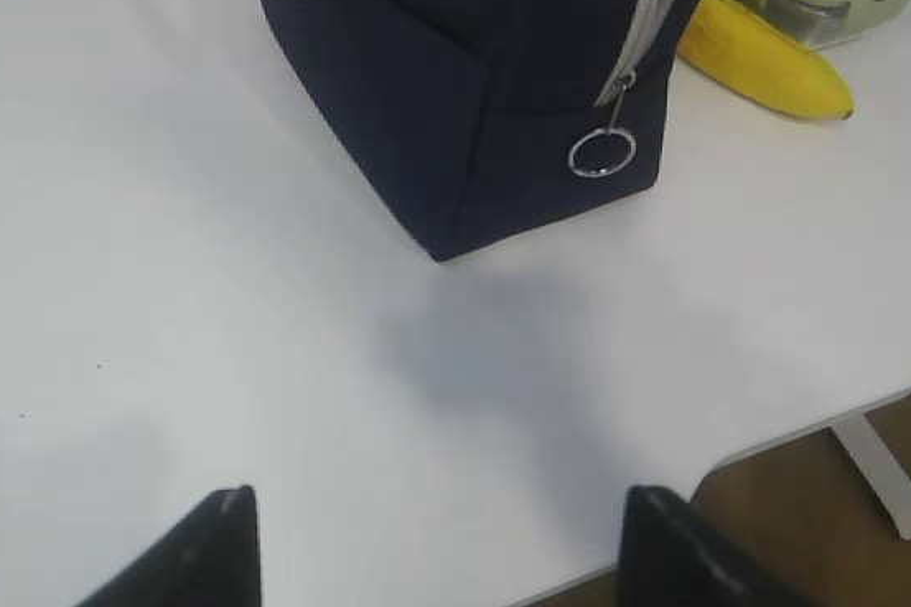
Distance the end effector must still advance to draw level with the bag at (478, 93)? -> 237 millimetres.
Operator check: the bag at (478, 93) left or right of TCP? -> Right.
